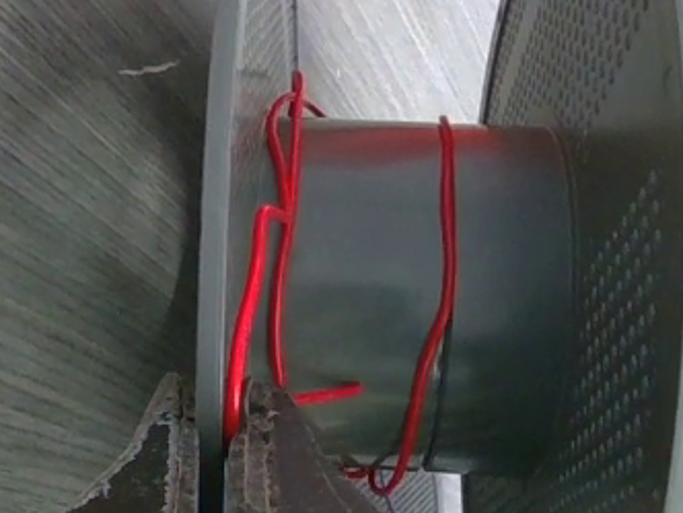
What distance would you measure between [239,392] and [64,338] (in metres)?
0.10

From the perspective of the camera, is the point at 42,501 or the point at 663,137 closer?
the point at 663,137

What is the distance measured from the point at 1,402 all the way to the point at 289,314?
7.1 centimetres

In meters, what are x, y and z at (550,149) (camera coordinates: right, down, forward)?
(0.045, -0.023, 0.202)

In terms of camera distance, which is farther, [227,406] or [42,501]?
[42,501]

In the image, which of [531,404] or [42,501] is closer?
[531,404]

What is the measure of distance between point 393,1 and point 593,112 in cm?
20.8

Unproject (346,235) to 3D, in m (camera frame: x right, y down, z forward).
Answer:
(0.001, -0.004, 0.190)

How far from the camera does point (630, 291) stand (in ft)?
0.51

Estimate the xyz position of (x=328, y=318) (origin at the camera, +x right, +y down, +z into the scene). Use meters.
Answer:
(-0.003, 0.013, 0.185)

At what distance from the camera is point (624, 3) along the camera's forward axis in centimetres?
17.4

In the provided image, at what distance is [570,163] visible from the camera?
19.7cm

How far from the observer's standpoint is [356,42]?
1.137ft

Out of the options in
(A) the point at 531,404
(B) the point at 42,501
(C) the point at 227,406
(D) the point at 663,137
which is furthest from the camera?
(B) the point at 42,501

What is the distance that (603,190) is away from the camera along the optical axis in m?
0.17

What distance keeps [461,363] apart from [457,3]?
296 mm

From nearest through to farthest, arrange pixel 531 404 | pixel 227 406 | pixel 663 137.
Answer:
pixel 227 406, pixel 663 137, pixel 531 404

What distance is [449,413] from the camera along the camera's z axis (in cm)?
18.9

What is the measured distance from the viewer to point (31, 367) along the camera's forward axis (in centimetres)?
20.3

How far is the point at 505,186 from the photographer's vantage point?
197 mm

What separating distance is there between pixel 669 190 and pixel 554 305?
0.04 m

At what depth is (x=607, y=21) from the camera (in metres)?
0.18

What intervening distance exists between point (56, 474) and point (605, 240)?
0.455 feet
